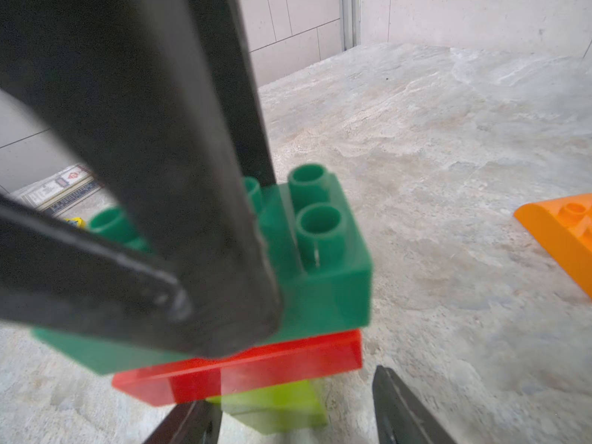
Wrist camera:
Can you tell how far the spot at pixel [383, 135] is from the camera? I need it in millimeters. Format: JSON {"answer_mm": 277}
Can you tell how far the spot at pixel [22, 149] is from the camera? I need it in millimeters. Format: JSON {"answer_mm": 422}
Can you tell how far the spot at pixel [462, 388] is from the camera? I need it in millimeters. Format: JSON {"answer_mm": 109}
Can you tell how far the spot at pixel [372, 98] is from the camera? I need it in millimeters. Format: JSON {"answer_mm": 349}
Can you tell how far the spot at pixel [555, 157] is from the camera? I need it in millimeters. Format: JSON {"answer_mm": 199}
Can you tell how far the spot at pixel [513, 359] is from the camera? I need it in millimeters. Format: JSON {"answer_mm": 113}
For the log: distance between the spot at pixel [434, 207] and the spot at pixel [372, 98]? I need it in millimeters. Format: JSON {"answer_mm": 216}
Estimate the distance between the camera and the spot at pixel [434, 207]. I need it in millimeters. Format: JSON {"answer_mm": 189}
